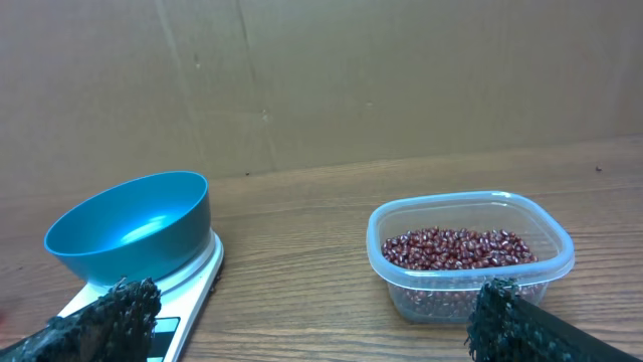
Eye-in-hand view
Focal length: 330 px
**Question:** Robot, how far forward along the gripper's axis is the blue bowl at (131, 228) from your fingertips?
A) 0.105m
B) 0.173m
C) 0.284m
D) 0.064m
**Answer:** C) 0.284m

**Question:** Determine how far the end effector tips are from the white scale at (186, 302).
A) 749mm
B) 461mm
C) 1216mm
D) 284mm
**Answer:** D) 284mm

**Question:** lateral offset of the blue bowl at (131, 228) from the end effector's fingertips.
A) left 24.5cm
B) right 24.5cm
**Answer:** A) left 24.5cm

